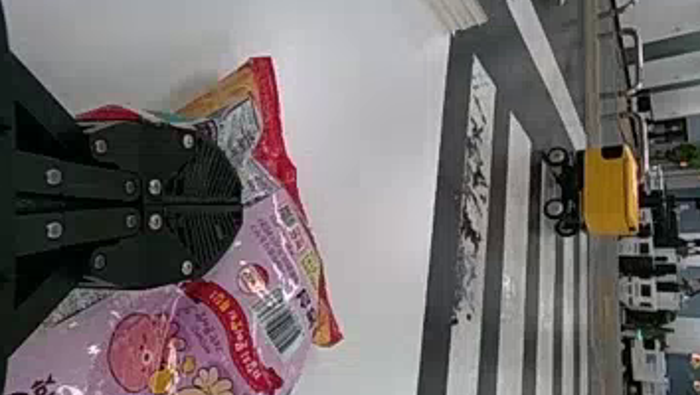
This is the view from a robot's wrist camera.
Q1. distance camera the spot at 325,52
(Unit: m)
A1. 0.338 m

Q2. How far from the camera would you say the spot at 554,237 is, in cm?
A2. 407.3 cm

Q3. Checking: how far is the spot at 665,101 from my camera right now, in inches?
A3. 444.2 in

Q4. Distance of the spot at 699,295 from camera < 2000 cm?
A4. yes

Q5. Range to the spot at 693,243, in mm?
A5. 9114 mm

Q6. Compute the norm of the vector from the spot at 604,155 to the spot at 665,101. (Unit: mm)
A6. 10260 mm

